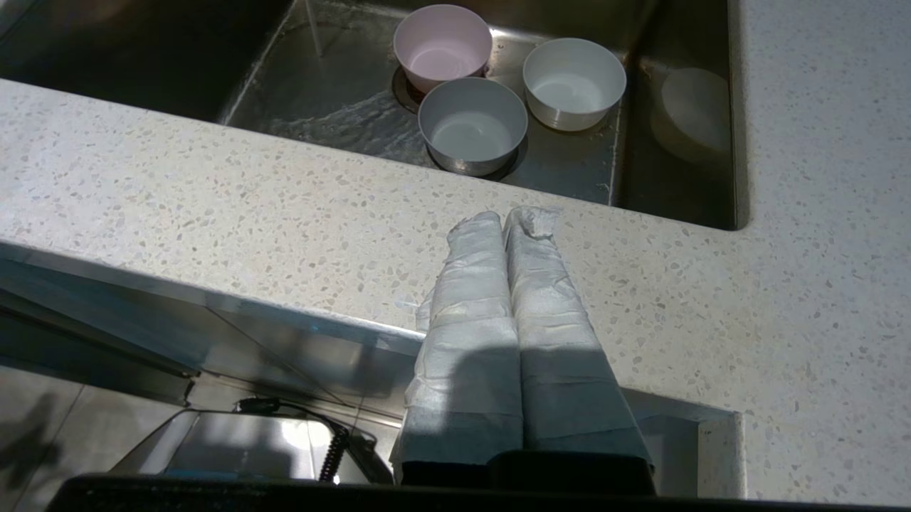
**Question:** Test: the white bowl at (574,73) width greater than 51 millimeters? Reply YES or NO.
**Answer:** YES

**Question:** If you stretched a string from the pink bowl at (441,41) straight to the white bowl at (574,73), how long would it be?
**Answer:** 176 millimeters

